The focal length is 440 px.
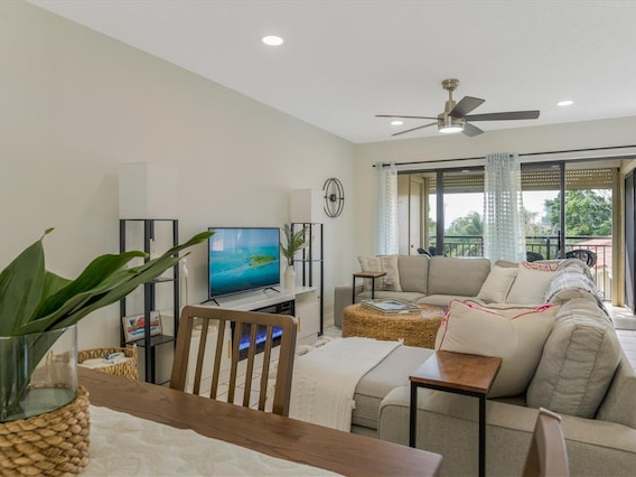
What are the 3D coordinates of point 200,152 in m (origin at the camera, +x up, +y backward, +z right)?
(0.77, -3.99, -1.04)

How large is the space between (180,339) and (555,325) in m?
1.48

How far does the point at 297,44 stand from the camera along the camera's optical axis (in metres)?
3.25

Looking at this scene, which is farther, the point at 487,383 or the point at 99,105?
the point at 99,105

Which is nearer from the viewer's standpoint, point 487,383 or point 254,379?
point 487,383

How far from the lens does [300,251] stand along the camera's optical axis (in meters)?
5.50

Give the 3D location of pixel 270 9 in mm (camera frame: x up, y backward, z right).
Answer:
(1418, -2747, -293)

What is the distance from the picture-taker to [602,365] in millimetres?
1564

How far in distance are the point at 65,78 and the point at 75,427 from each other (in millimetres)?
2785

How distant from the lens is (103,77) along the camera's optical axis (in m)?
3.16

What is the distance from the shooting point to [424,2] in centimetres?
262

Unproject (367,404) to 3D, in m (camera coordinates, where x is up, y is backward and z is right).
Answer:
(-0.82, -2.16, 0.25)

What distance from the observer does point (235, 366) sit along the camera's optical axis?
1.37 m

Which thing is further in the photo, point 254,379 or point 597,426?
point 254,379

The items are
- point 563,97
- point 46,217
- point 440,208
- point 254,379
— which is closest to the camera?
point 46,217

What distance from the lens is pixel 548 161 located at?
224 inches

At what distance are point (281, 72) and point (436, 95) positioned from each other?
1.62 meters

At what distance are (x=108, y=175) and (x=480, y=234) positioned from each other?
5.02 meters

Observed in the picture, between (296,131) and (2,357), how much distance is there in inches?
191

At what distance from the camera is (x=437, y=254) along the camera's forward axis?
21.6ft

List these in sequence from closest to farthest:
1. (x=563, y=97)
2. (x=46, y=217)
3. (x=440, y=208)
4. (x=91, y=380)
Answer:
(x=91, y=380) → (x=46, y=217) → (x=563, y=97) → (x=440, y=208)

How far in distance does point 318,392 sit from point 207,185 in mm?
2406

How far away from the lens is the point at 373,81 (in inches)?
158
